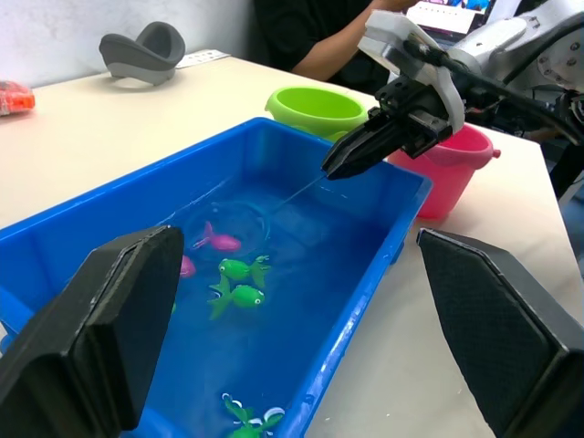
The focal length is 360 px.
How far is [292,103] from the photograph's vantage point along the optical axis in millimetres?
464

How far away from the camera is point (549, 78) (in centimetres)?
29.5

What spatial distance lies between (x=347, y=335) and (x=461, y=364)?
0.11 meters

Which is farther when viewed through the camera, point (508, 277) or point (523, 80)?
point (523, 80)

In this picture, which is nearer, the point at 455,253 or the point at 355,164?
the point at 455,253

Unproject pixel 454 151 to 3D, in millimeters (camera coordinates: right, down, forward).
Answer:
(161, -65, 345)

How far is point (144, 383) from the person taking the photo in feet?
0.23

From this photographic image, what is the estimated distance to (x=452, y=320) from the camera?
0.08 metres

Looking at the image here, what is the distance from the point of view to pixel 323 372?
6.60 inches

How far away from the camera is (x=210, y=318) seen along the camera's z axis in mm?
262

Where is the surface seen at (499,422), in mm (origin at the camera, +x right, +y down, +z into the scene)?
(40, 39, 68)

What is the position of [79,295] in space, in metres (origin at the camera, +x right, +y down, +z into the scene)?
(-0.035, 0.013, 0.061)

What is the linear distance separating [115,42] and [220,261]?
508 mm

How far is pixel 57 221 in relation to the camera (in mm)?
231

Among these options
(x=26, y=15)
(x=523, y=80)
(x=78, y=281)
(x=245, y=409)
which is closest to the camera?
(x=78, y=281)

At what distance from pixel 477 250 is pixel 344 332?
0.12m

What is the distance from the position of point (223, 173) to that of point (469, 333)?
0.31m

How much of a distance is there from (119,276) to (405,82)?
28.2cm

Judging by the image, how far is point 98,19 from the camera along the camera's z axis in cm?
67.7

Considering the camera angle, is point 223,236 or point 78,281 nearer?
point 78,281

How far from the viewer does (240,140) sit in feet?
1.22

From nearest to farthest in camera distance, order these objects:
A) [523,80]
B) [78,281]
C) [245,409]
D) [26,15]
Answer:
[78,281] < [245,409] < [523,80] < [26,15]

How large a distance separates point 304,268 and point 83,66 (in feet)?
2.10
